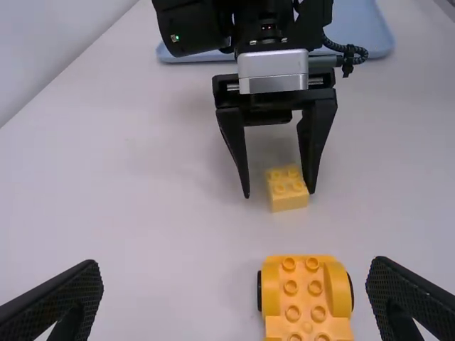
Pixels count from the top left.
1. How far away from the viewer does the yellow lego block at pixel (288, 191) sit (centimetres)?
Estimated at 24.0 cm.
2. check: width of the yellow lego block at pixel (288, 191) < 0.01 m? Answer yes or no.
No
